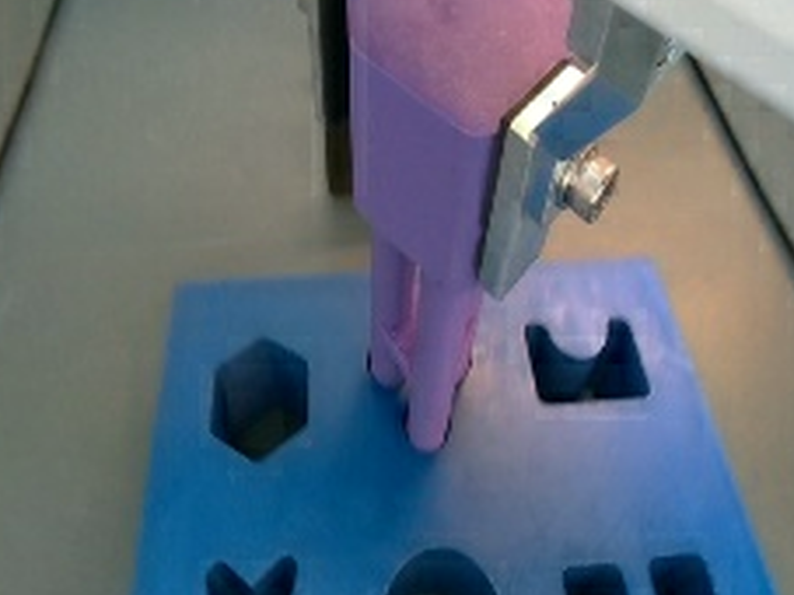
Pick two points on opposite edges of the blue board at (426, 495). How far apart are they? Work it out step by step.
Physical span: about 22.7 cm
Edge pixels: (148, 495), (736, 495)
Span in pixels = 736 - 148 = 588 px
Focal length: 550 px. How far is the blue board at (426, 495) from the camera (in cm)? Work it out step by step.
Depth = focal length * physical span / span in pixels = 550 * 22.7 / 588 = 21.2 cm
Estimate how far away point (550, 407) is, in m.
0.229
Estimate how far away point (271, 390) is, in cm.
26.4
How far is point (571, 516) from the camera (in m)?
0.208
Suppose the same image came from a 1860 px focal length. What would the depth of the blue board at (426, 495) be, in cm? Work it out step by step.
Depth = focal length * physical span / span in pixels = 1860 * 22.7 / 588 = 71.8 cm
